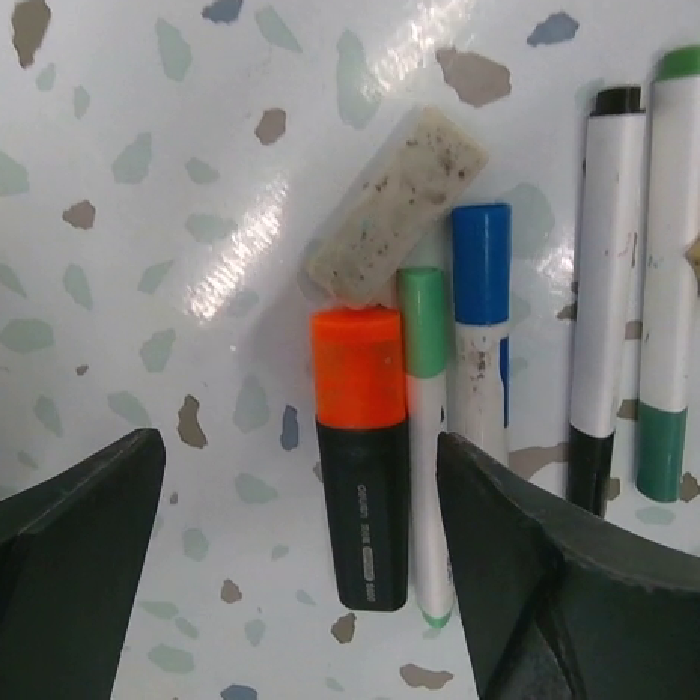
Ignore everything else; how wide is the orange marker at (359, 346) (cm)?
2.6 cm

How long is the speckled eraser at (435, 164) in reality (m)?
0.054 m

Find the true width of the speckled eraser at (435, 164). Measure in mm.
20 mm

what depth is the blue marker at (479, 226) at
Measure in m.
0.150 m

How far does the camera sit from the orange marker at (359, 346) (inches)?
6.4 in

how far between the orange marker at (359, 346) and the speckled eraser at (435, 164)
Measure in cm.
5.2 cm

